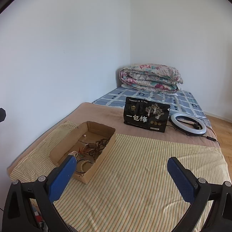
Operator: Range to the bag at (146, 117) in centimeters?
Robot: About 54.9 centimetres from the camera.
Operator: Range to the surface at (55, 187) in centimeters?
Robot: About 6.2 centimetres from the camera.
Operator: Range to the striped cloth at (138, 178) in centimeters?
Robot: About 31.7 centimetres from the camera.
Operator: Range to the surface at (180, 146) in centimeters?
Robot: About 43.1 centimetres from the camera.
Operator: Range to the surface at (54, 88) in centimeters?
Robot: About 57.2 centimetres from the camera.
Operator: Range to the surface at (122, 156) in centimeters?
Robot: About 40.5 centimetres from the camera.
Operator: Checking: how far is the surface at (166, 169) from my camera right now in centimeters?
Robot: I'd estimate 33.5 centimetres.
